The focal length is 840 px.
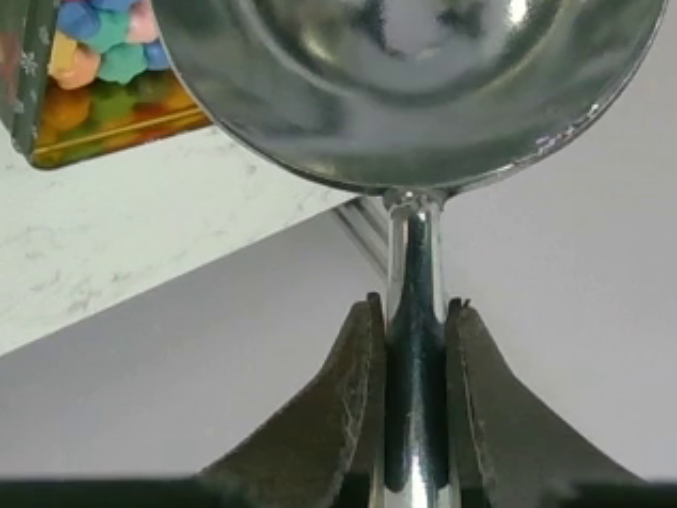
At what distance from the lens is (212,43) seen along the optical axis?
12.2cm

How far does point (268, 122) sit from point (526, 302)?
613mm

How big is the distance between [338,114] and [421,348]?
37mm

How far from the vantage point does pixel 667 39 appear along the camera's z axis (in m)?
0.524

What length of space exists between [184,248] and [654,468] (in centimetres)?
41.0

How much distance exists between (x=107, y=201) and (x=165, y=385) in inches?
8.38

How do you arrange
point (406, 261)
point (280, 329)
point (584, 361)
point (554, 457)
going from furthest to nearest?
point (280, 329) → point (584, 361) → point (406, 261) → point (554, 457)

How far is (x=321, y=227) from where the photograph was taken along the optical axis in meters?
0.819

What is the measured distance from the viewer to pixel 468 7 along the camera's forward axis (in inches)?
4.54

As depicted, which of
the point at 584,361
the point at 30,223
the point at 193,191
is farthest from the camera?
the point at 584,361

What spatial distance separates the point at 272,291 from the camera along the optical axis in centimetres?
76.0

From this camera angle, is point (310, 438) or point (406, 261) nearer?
point (310, 438)

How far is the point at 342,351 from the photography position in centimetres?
11.6

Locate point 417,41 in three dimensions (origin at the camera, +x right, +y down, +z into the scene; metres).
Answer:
(0.011, -0.031, 0.119)

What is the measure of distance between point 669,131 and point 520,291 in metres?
0.215

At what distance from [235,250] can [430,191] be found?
65.6cm

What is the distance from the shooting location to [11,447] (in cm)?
62.3

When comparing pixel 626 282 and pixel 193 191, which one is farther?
pixel 626 282

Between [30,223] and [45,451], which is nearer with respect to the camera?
[30,223]

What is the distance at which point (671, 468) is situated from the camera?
64.7 cm

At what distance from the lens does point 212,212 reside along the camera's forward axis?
616 mm

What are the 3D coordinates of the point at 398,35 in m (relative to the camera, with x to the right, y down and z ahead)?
(0.009, -0.032, 0.119)

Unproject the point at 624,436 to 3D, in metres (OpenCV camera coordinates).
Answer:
(0.237, 0.151, 0.677)
